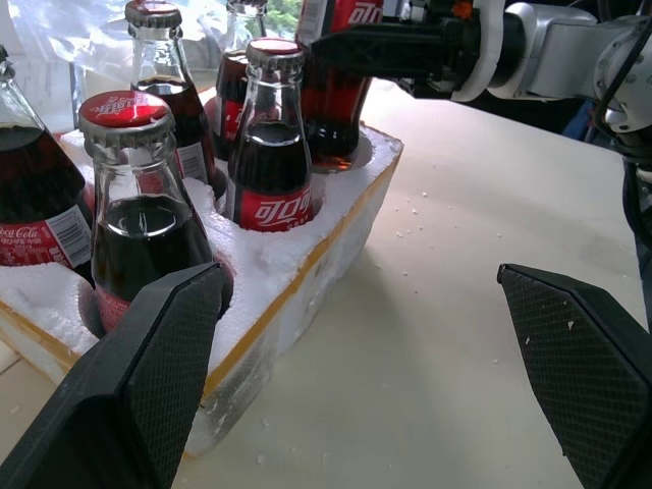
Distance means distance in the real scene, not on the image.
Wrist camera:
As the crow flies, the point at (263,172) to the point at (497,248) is twenty-seven centimetres.
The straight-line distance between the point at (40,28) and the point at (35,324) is forty-three centimetres.
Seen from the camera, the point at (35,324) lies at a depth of fifteen centimetres.
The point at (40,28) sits forty-three centimetres from the camera.
